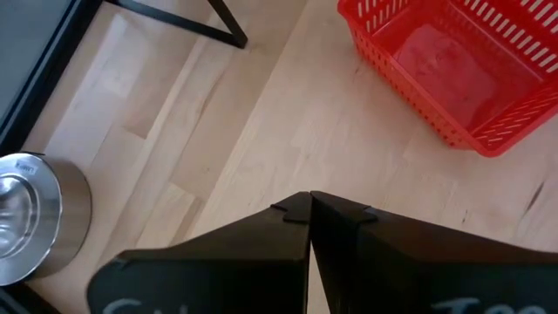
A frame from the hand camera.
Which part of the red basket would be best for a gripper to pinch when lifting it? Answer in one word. Rim
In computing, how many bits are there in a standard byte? Eight bits
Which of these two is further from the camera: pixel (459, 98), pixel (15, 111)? Pixel (15, 111)
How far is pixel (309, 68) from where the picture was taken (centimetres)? 32.1 cm
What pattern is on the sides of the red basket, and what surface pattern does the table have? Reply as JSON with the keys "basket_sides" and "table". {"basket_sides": "rows of slots", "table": "wood grain"}
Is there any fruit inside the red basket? No, there is no fruit to be seen in the red basket.
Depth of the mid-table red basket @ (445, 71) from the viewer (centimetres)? 27.2 cm
